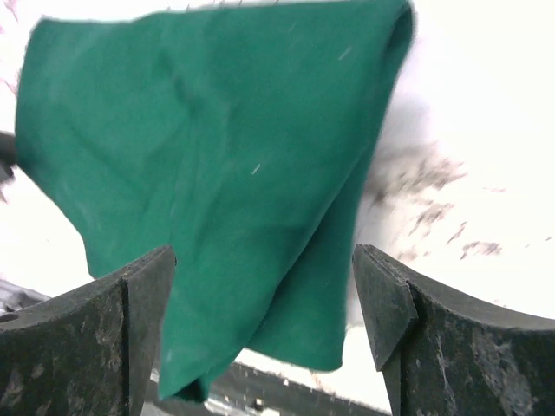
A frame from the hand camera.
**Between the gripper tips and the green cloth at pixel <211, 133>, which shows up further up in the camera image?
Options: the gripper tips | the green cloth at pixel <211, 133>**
the green cloth at pixel <211, 133>

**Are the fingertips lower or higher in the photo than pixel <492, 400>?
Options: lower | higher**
higher

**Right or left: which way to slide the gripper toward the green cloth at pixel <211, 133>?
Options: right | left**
left

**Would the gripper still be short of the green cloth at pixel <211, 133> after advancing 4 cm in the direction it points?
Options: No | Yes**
Yes

